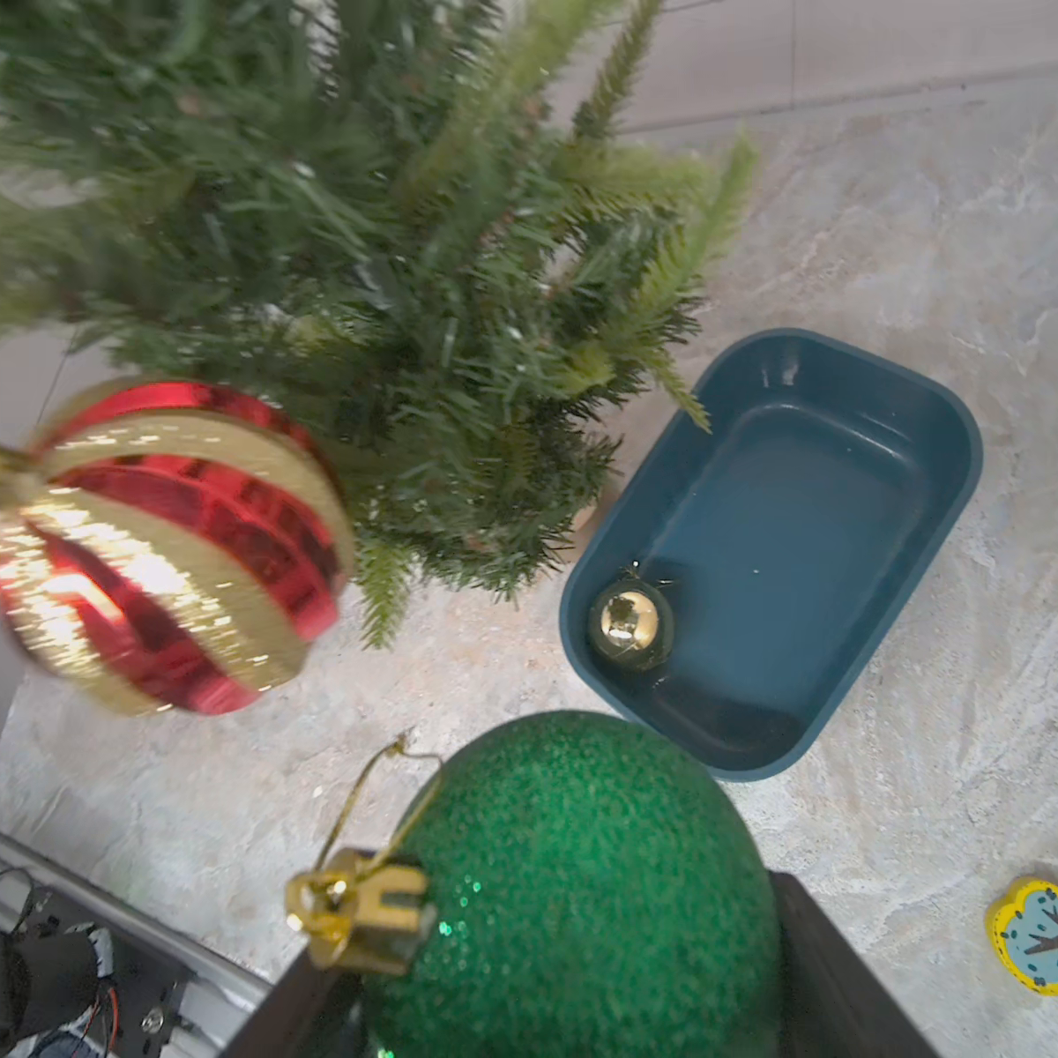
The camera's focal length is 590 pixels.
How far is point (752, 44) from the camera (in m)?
0.472
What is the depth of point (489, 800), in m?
0.074
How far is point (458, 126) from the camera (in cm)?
18.7
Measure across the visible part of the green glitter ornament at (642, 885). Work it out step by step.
Actual size ≈ 4.2 cm
Edge pixels: (429, 885), (770, 885)
Size in pixels = 770 - 429 = 341 px
